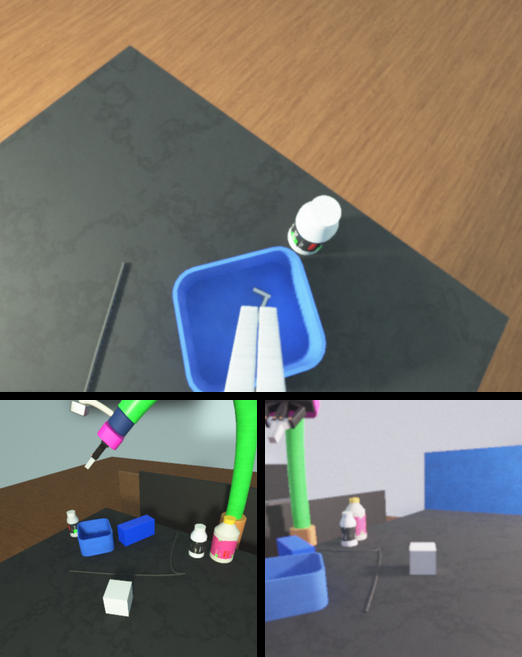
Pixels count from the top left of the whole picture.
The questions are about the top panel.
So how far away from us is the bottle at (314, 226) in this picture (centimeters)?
Approximately 33.2 centimeters
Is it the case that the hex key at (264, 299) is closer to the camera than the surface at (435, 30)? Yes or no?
Yes
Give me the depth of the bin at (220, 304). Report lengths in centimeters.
Approximately 37.8 centimeters
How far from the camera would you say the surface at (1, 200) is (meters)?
Approximately 0.406 meters
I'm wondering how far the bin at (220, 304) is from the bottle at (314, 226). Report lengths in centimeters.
Approximately 13.9 centimeters
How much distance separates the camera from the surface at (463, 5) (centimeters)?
Approximately 187.3 centimeters
